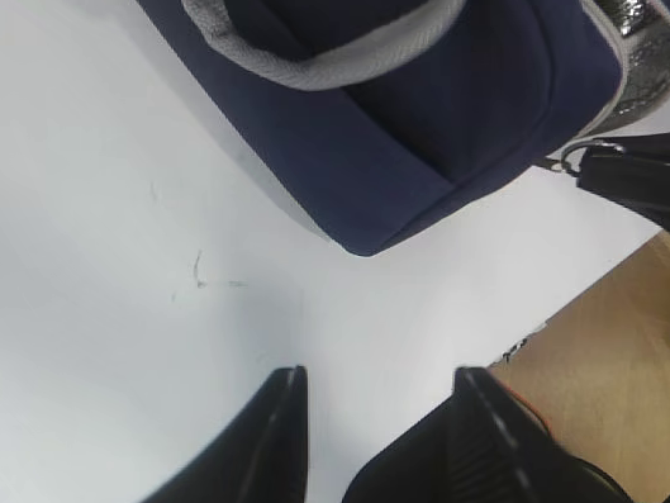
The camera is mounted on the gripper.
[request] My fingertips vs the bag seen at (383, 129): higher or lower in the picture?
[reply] Lower
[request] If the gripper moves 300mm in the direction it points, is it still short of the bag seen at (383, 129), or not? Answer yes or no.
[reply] No
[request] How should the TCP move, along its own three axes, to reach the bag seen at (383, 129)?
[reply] 1mm to the right, then 31mm up, then 147mm forward
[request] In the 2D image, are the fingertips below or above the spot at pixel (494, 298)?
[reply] Below
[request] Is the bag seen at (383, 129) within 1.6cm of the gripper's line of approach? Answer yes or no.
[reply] No
